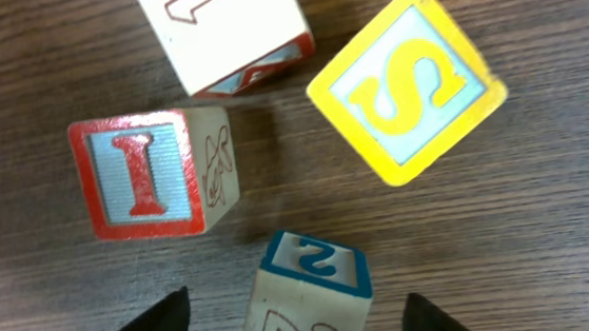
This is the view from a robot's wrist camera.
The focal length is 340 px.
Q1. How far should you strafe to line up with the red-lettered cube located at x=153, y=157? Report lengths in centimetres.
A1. left: 3.3 centimetres

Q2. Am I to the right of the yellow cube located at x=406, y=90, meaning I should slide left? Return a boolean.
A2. false

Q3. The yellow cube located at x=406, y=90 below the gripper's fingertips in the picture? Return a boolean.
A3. false

